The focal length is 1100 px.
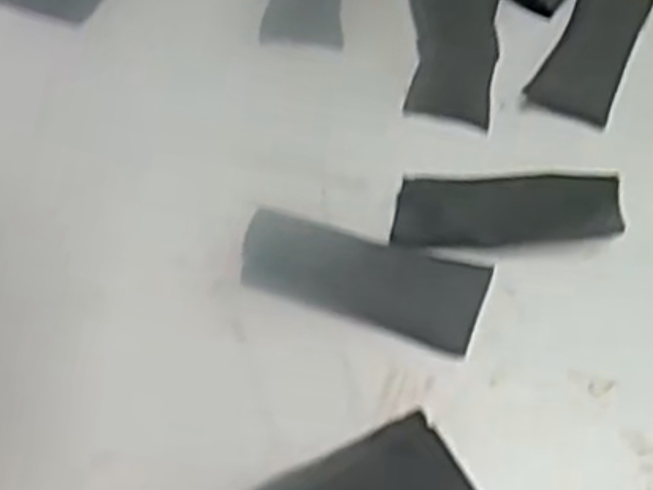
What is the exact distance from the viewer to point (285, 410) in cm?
45.1

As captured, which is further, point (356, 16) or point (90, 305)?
point (356, 16)

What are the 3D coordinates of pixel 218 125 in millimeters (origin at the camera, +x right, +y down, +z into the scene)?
(-52, -58, 555)

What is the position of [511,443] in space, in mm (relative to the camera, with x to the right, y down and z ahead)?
(73, 79, 429)

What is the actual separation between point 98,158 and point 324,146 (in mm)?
111

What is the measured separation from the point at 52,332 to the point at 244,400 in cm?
9.2

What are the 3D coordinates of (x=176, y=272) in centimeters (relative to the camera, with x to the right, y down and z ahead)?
(-6.6, 1.3, 50.1)

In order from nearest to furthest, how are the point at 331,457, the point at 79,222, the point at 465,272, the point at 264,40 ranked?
the point at 331,457, the point at 465,272, the point at 79,222, the point at 264,40

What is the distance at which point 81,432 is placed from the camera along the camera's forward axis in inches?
17.86

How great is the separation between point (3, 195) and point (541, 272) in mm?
256

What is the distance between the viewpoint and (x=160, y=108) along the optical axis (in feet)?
1.86

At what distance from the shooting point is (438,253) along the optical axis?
1.596ft

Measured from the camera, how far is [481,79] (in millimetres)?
539

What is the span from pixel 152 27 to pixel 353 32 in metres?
0.11

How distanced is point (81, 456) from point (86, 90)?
0.699 ft

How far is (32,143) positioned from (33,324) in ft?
0.37

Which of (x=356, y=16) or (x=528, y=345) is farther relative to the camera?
(x=356, y=16)

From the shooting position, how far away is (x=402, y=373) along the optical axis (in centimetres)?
45.5

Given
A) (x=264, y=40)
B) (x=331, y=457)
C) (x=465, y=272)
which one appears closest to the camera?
(x=331, y=457)

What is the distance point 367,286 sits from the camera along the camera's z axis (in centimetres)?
48.2

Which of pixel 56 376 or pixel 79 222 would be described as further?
pixel 79 222

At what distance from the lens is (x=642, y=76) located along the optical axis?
0.54m

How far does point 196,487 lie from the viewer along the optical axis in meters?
0.43
